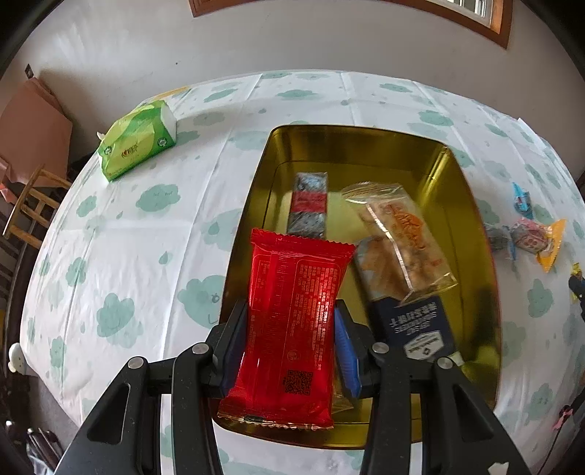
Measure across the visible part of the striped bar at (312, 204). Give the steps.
True size ≈ 2.6 cm
Endpoints: (290, 203), (327, 206)
Size in the image = √((327 - 290)² + (206 - 203)²) = 37 px
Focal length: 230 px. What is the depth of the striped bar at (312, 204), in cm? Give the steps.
Distance = focal length · true size / size in the image = 230 · 2.6 / 37 = 16.2 cm
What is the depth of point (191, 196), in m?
0.225
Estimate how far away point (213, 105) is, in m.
0.330
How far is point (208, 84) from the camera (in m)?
0.399
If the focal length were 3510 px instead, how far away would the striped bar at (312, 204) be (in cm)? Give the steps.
Distance = focal length · true size / size in the image = 3510 · 2.6 / 37 = 246.6 cm
